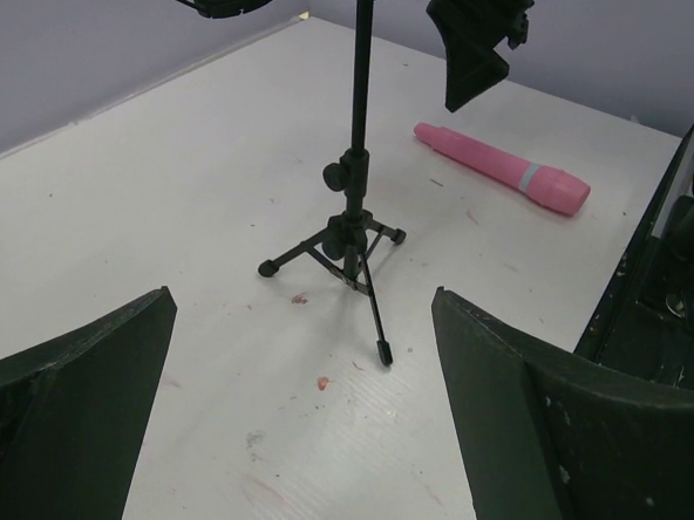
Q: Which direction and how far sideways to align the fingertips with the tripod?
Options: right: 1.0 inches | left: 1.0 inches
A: right: 1.0 inches
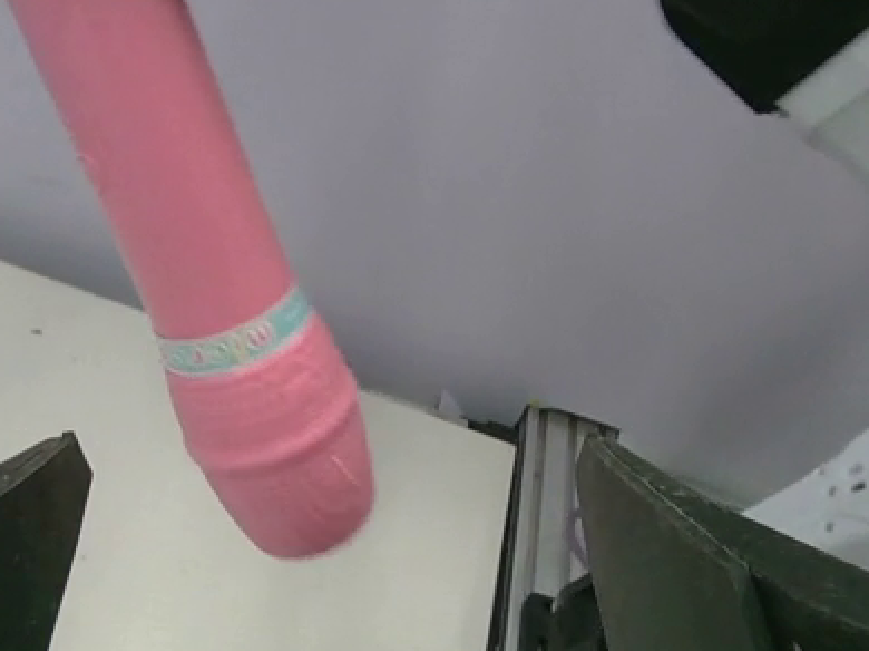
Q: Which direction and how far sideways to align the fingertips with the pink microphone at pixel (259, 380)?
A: left: 0.7 inches
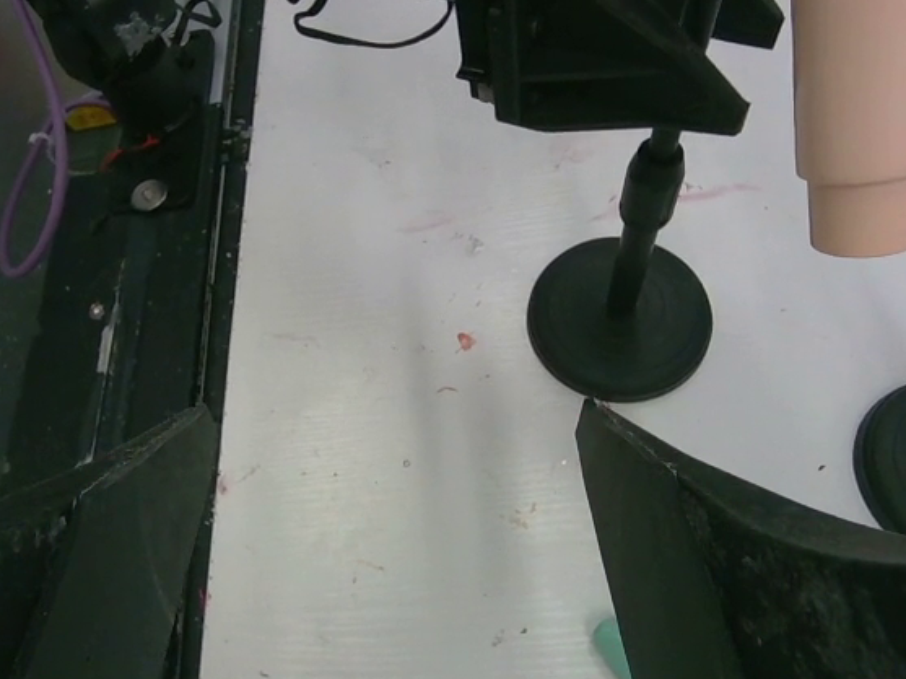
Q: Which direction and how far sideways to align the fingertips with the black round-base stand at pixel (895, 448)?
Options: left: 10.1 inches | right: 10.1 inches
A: right: 10.1 inches
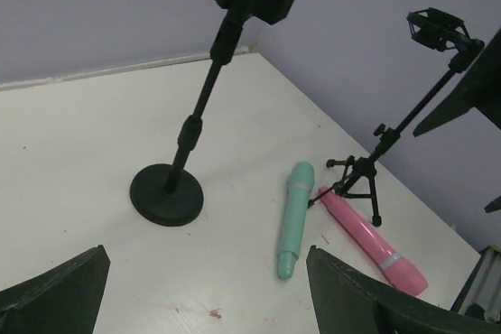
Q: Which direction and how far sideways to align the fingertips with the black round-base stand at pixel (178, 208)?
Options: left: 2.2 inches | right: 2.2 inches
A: left: 2.2 inches
